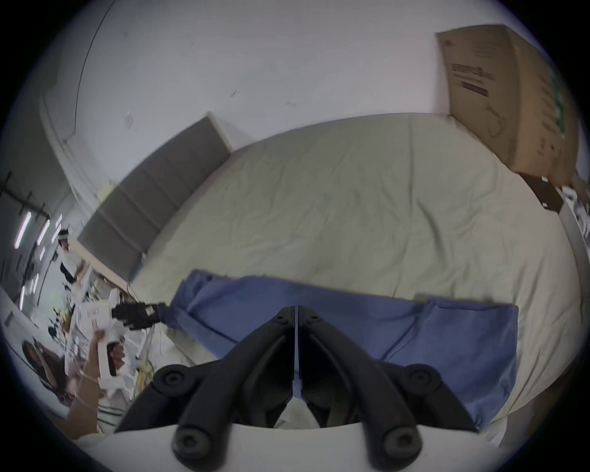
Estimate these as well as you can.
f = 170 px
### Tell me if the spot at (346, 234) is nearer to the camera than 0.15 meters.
no

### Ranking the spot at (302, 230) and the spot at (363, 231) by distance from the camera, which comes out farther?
the spot at (302, 230)

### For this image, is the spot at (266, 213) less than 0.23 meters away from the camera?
no

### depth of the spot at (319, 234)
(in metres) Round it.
0.35 meters

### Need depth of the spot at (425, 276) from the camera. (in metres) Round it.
0.21 meters

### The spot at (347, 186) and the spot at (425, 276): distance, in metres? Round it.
0.28 meters

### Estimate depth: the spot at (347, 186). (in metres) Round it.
0.41 meters

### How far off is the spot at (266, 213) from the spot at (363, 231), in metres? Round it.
0.26 meters

